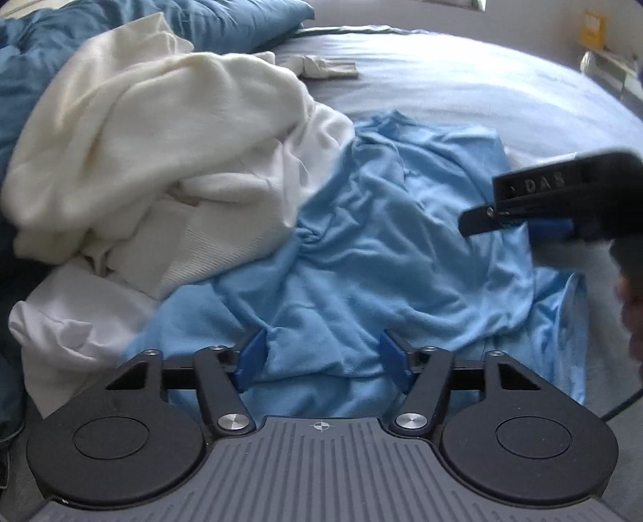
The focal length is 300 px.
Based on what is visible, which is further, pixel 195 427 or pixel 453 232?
pixel 453 232

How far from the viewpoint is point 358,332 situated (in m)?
0.173

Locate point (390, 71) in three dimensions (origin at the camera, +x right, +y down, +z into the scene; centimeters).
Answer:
(12.7, -37.6, 48.3)

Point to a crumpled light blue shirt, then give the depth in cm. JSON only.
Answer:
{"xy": [386, 241], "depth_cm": 20.1}

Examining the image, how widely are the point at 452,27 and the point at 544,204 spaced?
173.0 cm

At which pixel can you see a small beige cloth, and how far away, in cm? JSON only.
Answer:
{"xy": [328, 66], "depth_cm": 45.9}

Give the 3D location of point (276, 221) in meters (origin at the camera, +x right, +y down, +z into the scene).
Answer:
(-0.031, -0.030, 0.198)

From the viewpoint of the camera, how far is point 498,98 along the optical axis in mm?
409

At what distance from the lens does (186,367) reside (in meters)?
0.089

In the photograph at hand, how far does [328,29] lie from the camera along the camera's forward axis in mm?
780

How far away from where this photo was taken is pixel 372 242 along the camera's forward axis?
19.9 cm

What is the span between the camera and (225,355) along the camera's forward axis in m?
0.103

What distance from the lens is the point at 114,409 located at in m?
0.057

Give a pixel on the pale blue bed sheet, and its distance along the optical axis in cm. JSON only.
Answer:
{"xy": [462, 80], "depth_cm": 45.8}

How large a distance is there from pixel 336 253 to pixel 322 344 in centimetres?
6.6

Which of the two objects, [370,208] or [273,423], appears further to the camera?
[370,208]

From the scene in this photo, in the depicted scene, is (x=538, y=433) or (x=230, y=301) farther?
(x=230, y=301)

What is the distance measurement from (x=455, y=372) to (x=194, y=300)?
0.159 metres

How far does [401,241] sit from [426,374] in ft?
0.425

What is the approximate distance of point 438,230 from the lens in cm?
20.4
